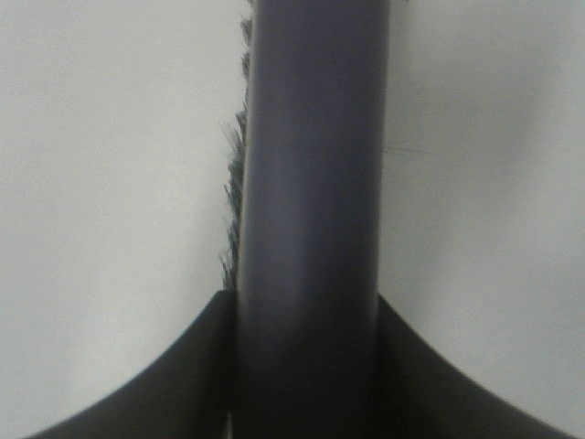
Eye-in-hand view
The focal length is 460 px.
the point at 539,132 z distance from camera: 181mm
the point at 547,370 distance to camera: 193mm
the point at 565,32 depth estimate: 176mm
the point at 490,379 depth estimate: 193mm
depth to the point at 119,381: 192mm
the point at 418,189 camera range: 183mm
